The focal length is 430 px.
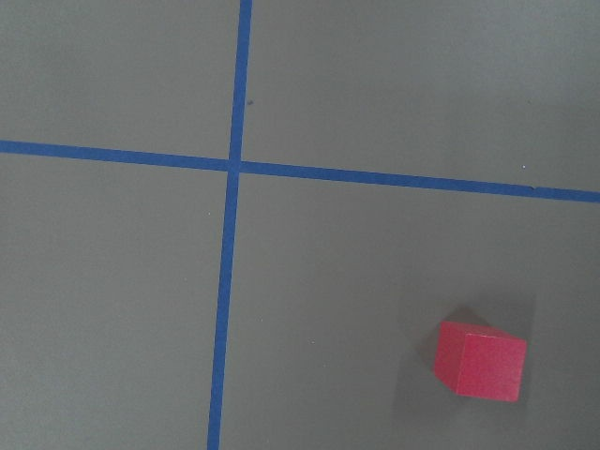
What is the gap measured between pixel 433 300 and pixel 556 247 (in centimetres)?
12.4

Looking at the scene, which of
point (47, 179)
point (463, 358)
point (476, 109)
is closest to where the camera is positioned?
point (463, 358)

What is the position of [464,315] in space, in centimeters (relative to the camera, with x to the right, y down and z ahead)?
(14.7, 7.9, 39.0)

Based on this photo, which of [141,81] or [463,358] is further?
[141,81]

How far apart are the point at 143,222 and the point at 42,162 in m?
0.097

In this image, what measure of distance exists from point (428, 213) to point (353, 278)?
8.9cm

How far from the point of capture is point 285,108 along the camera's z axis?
37.6cm

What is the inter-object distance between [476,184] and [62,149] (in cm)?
35.8

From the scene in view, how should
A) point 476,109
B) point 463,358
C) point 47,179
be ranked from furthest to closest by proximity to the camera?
point 476,109
point 47,179
point 463,358

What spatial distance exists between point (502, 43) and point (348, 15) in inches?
5.55

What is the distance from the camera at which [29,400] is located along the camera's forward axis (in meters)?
0.364

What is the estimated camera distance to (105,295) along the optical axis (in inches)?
14.46

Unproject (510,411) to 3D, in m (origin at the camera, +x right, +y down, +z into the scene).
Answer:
(0.191, 0.168, 0.395)

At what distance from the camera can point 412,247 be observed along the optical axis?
386 millimetres

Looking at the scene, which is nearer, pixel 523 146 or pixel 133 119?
pixel 133 119

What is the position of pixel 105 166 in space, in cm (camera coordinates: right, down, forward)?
(-16.4, -5.1, 36.6)

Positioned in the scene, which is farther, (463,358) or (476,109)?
(476,109)

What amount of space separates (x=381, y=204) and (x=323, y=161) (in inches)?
2.48

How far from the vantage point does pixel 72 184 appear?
364 mm

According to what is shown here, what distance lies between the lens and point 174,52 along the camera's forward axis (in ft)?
1.210

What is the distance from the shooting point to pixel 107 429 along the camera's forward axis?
14.52 inches

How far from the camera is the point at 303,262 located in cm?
37.9

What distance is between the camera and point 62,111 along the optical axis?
363 mm
